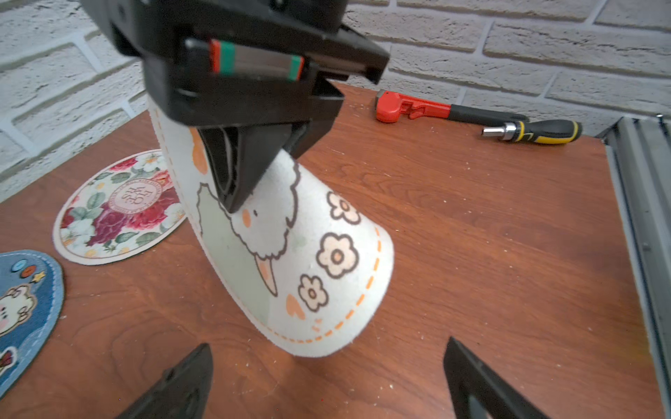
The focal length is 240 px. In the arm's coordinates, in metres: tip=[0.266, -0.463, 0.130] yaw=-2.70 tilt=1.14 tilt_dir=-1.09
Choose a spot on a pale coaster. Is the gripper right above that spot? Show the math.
Pale coaster: at (326, 261)
Where the gripper would land: (334, 356)
Gap right in the picture ≈ -0.001 m
Gap up in the picture ≈ 0.027 m
Picture right, in the arm's axes = (cos(yaw), sin(yaw)) = (cos(-2.70), sin(-2.70)) = (-0.904, -0.427)
Picture up, in the arm's axes = (-sin(yaw), cos(yaw)) = (0.427, -0.904)
Move = gap right * picture right + gap up * picture up = -0.001 * (-0.904, -0.427) + 0.027 * (0.427, -0.904) = (0.012, -0.024) m
Target = tip + move = (0.266, -0.463) + (0.012, -0.024) = (0.278, -0.487) m
Length of the move = sqrt(0.012^2 + (-0.024)^2) = 0.027 m
Lined up (within 0.02 m)? 0.027 >= 0.02, so no
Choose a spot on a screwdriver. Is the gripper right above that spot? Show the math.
Screwdriver: at (533, 131)
Where the gripper would land: (334, 356)
Gap right in the picture ≈ 0.264 m
Gap up in the picture ≈ 0.257 m
Picture right, in the arm's axes = (cos(yaw), sin(yaw)) = (cos(-2.70), sin(-2.70)) = (-0.904, -0.427)
Picture up, in the arm's axes = (-sin(yaw), cos(yaw)) = (0.427, -0.904)
Move = gap right * picture right + gap up * picture up = 0.264 * (-0.904, -0.427) + 0.257 * (0.427, -0.904) = (-0.129, -0.345) m
Target = tip + move = (0.266, -0.463) + (-0.129, -0.345) = (0.137, -0.808) m
Length of the move = sqrt((-0.129)^2 + (-0.345)^2) = 0.368 m
Lined up (within 0.02 m)? 0.368 >= 0.02, so no
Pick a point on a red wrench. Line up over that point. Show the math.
Red wrench: at (410, 109)
Where the gripper would land: (334, 356)
Gap right in the picture ≈ 0.118 m
Gap up in the picture ≈ 0.330 m
Picture right, in the arm's axes = (cos(yaw), sin(yaw)) = (cos(-2.70), sin(-2.70)) = (-0.904, -0.427)
Picture up, in the arm's axes = (-sin(yaw), cos(yaw)) = (0.427, -0.904)
Move = gap right * picture right + gap up * picture up = 0.118 * (-0.904, -0.427) + 0.330 * (0.427, -0.904) = (0.034, -0.349) m
Target = tip + move = (0.266, -0.463) + (0.034, -0.349) = (0.300, -0.812) m
Length of the move = sqrt(0.034^2 + (-0.349)^2) = 0.351 m
Lined up before the move (within 0.02 m)? 0.351 >= 0.02, so no
